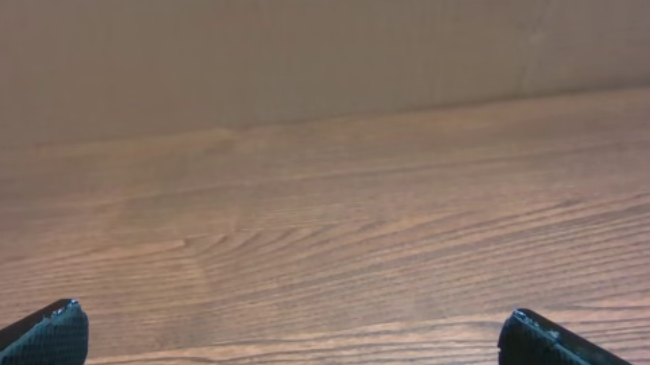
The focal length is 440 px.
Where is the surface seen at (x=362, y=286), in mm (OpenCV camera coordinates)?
(28, 80, 342)

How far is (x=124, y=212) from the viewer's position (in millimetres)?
441

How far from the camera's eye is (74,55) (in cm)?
52.3

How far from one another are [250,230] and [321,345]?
0.144 metres

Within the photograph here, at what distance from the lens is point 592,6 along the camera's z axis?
23.01 inches

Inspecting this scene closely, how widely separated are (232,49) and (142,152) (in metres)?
0.179

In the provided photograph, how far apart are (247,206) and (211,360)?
0.180 meters

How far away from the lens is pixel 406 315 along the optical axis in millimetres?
315

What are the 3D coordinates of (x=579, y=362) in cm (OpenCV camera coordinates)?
(4.1, 2.9, 7.4)

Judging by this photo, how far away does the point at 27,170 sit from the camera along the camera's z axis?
531 millimetres

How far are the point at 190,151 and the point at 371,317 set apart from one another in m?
0.343

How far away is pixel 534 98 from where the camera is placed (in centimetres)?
64.5

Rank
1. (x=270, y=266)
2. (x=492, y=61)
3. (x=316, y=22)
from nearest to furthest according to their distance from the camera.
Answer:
(x=270, y=266) → (x=316, y=22) → (x=492, y=61)

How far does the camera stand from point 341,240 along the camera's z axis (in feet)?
1.278

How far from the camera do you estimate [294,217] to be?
422 millimetres

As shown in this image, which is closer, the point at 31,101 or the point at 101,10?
the point at 101,10

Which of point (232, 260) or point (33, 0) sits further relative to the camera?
point (33, 0)
